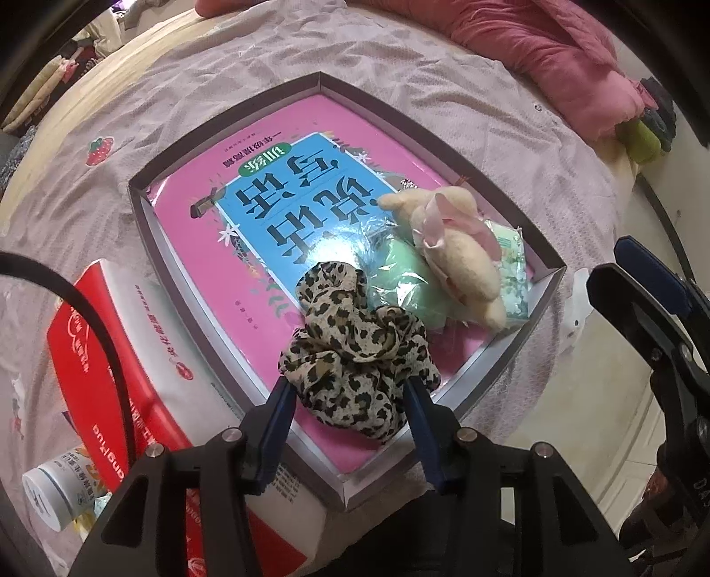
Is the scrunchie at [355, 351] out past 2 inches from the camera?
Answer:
yes
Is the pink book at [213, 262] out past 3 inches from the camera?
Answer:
yes
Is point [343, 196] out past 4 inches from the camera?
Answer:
yes
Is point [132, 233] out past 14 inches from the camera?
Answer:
no
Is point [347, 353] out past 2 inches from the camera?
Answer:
yes
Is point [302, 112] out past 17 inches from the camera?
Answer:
no
